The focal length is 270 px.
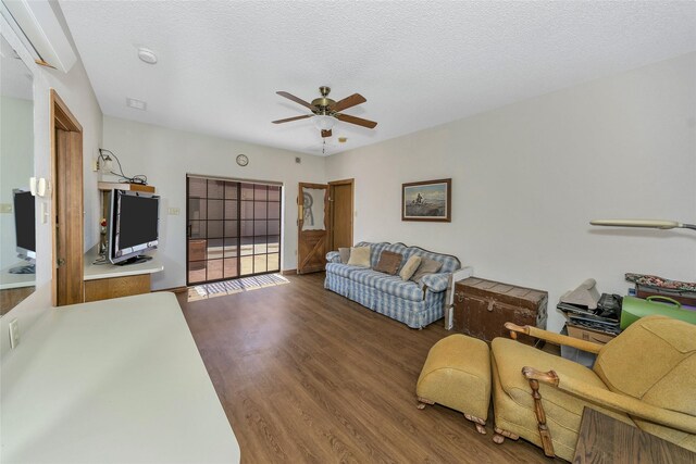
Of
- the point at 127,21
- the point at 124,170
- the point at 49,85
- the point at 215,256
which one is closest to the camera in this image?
the point at 49,85

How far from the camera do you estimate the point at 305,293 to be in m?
4.41

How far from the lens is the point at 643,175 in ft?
7.52

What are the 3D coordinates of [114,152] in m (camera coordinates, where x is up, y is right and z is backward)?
(1.12, -3.28, -3.74)

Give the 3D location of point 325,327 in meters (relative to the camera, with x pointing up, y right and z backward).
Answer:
(-1.14, -0.27, -3.17)

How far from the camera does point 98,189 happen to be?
3.20 m

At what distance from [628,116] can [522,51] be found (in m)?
1.20

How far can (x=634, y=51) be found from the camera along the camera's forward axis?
2.07 metres

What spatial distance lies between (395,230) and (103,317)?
379 centimetres

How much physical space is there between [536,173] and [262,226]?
4769 mm

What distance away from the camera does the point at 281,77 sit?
2.52 meters

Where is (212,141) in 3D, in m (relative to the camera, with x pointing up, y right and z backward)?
(1.54, -2.31, -4.55)

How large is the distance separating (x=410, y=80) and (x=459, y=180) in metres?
1.56

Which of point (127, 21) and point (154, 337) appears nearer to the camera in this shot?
point (154, 337)

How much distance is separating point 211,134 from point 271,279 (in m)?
2.78

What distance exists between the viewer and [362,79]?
8.32 ft

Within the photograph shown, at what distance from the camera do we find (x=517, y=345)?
6.48ft

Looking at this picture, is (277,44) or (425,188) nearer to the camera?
(277,44)

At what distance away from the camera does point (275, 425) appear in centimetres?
173

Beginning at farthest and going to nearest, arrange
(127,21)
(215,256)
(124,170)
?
(215,256)
(124,170)
(127,21)

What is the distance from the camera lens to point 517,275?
306 centimetres

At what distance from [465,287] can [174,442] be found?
3006 mm

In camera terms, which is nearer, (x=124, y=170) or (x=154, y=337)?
(x=154, y=337)
